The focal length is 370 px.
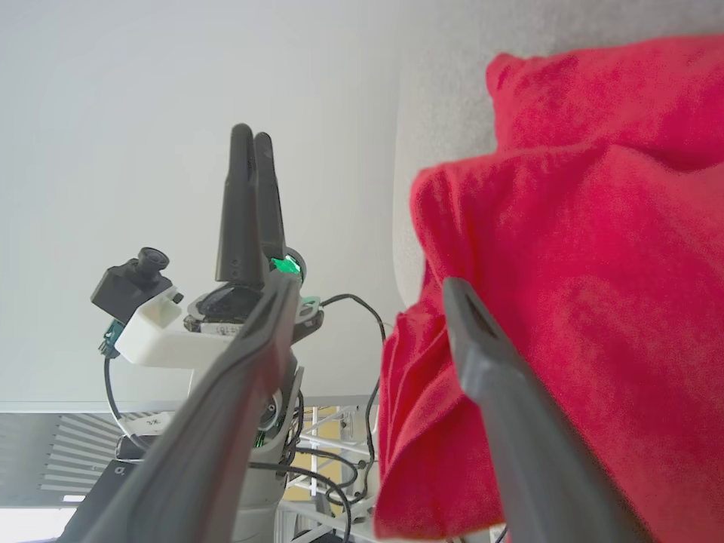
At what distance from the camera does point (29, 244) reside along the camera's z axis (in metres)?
0.682

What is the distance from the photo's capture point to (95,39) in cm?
57.6

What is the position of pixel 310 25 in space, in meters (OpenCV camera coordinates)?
(-0.084, -0.400, 0.585)

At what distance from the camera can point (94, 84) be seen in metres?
0.602

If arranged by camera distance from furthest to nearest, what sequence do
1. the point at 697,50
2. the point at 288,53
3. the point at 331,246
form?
the point at 331,246, the point at 288,53, the point at 697,50

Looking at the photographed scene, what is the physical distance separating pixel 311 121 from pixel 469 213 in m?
0.570

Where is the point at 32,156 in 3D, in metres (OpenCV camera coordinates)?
(-0.582, -0.203, 0.631)

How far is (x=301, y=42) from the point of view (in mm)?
597

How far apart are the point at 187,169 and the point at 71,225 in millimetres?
250

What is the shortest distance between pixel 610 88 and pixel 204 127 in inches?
25.89

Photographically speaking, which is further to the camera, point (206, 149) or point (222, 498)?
point (206, 149)

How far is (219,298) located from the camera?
20.6 centimetres

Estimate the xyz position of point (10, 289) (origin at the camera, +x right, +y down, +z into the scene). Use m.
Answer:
(-0.694, 0.037, 0.707)

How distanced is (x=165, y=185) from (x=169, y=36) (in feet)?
0.801

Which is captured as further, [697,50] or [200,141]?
[200,141]

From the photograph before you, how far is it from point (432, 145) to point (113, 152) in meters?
0.603

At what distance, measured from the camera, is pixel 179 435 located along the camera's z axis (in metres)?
0.062

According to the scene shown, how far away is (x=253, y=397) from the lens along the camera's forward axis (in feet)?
0.243

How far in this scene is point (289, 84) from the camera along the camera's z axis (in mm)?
622

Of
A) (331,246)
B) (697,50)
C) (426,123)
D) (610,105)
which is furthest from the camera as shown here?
(331,246)

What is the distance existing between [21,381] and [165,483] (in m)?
1.028

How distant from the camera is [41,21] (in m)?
0.560

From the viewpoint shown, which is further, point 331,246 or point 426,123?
point 331,246
